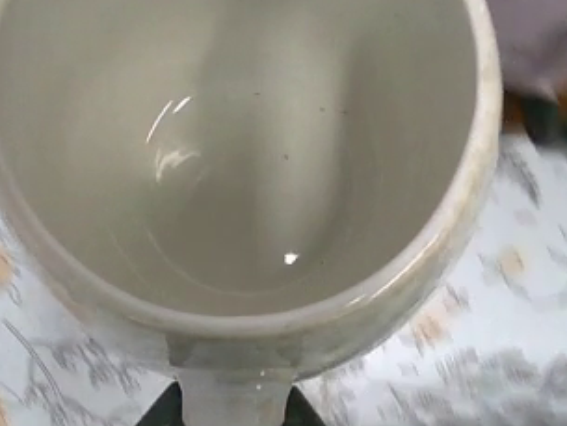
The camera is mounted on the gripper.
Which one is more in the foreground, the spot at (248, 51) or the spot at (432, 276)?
Looks like the spot at (432, 276).
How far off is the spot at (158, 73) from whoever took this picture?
The camera is 15.2cm from the spot at (158, 73).
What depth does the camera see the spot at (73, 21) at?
Its depth is about 12.9cm.
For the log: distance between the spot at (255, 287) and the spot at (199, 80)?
Somewhere around 4.5cm.
